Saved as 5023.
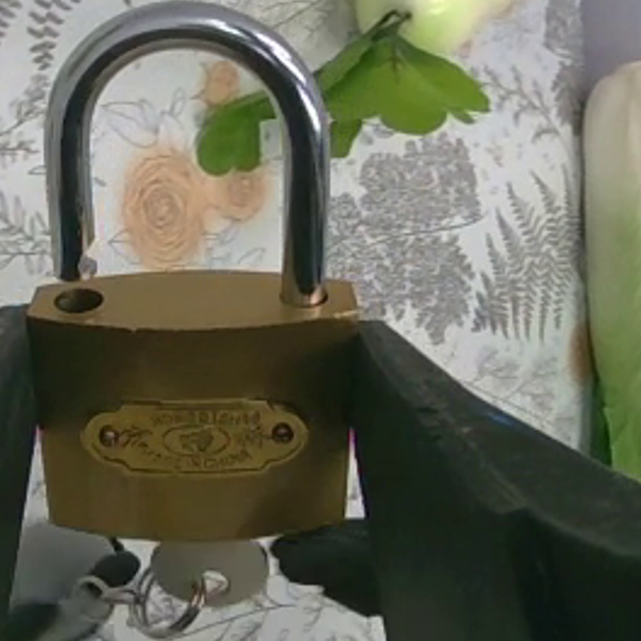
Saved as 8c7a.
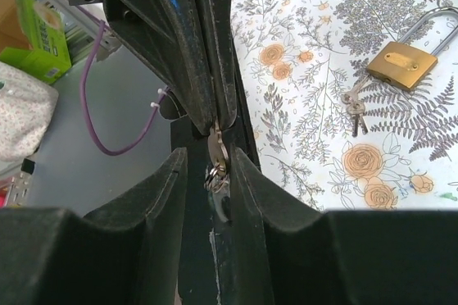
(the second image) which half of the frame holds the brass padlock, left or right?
right
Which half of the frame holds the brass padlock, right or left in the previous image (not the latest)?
left
